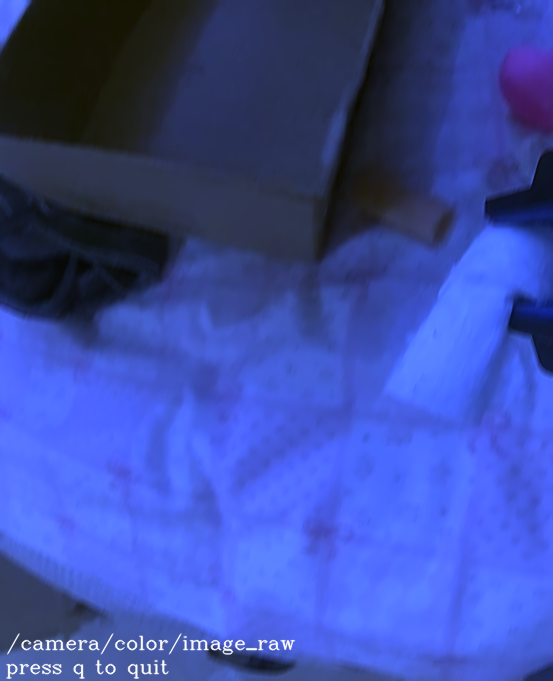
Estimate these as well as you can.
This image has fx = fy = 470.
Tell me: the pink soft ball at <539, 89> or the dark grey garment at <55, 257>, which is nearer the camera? The pink soft ball.
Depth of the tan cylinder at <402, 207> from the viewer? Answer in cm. 21.3cm.
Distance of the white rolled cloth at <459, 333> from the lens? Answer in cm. 10.0cm.
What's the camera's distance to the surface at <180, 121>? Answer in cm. 26.8cm.
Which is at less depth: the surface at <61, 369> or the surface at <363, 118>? The surface at <363, 118>.
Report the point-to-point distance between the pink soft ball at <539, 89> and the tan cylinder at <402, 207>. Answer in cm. 9.2cm.
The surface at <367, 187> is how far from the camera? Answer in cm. 22.6cm.
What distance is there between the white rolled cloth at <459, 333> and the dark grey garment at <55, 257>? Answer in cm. 27.7cm.
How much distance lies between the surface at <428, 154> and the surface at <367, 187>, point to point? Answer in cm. 3.7cm.
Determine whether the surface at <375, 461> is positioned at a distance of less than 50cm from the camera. Yes.
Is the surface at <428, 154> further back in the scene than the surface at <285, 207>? Yes.
